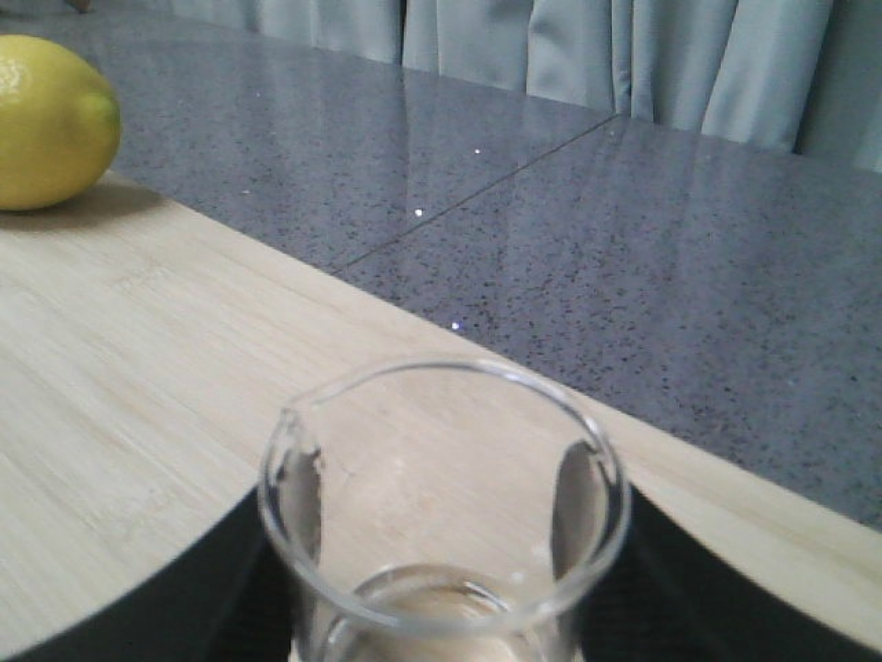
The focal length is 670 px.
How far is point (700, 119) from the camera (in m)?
0.475
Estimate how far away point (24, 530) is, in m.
0.150
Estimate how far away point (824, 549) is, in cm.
15.2
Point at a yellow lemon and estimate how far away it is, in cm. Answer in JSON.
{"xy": [48, 122], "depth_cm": 24.7}
